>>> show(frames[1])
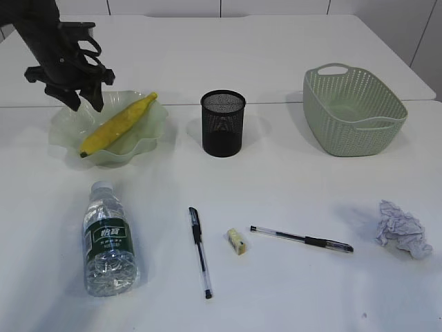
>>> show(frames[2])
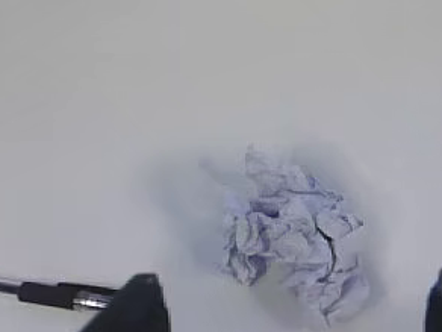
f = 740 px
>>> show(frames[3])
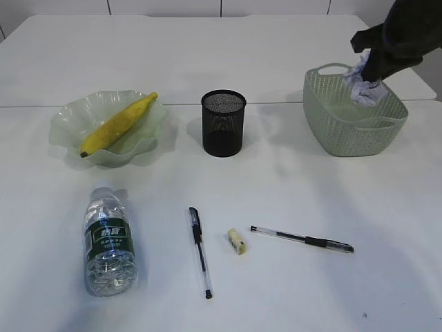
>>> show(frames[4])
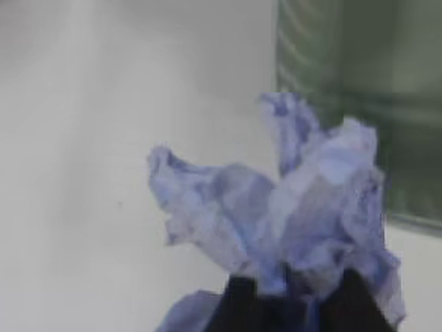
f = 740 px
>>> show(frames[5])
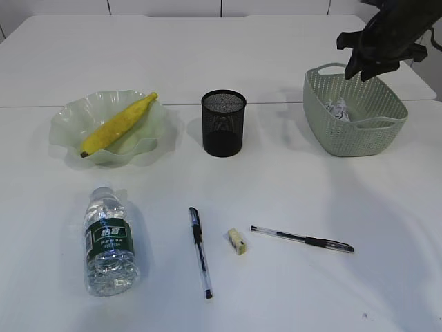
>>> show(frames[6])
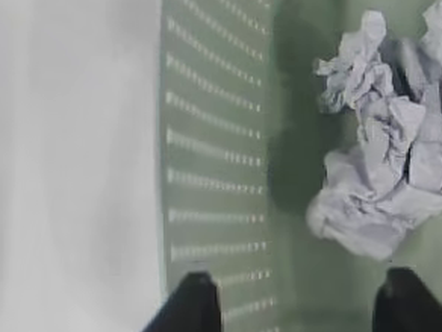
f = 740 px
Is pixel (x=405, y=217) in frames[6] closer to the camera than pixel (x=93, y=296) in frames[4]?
Yes.
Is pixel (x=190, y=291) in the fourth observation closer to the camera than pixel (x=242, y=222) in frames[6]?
No.
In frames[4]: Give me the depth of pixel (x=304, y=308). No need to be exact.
10 centimeters.
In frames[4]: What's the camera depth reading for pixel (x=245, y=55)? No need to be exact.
32 centimeters.
